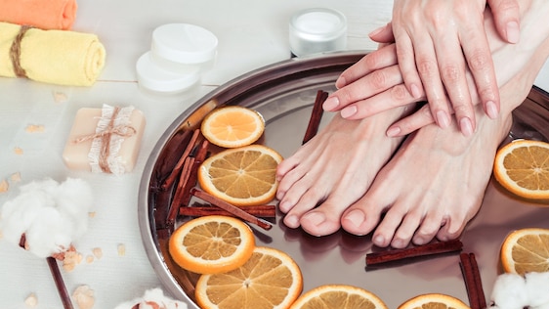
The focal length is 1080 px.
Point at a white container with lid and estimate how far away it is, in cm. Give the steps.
Pixel: (316, 31)
Endpoints: (289, 36), (346, 26)
Size in pixels = sqrt((346 - 289)^2 + (36 - 26)^2) = 58 px
Actual size: about 5.5 cm
Depth = focal length * actual size / size in pixels = 1080 * 5.5 / 58 = 102.4 cm
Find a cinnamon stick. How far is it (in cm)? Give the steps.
Pixel: (221, 211)
Endpoints: (179, 211), (275, 211)
Size in pixels = 275 - 179 = 96 px
Actual size: about 8.0 cm
Depth = focal length * actual size / size in pixels = 1080 * 8.0 / 96 = 90.0 cm
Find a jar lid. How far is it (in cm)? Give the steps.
Pixel: (184, 43)
Endpoints: (152, 39), (216, 47)
Size in pixels = sqrt((216 - 152)^2 + (47 - 39)^2) = 64 px
Actual size: about 6.1 cm
Depth = focal length * actual size / size in pixels = 1080 * 6.1 / 64 = 102.9 cm
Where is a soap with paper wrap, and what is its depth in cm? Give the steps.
Pixel: (105, 140)
Endpoints: (63, 158), (145, 120)
Size in pixels = sqrt((145 - 63)^2 + (158 - 120)^2) = 90 px
Actual size: about 7.8 cm
Depth = focal length * actual size / size in pixels = 1080 * 7.8 / 90 = 93.6 cm
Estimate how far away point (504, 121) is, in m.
0.93
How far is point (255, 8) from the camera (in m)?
1.12
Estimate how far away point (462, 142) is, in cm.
90.4
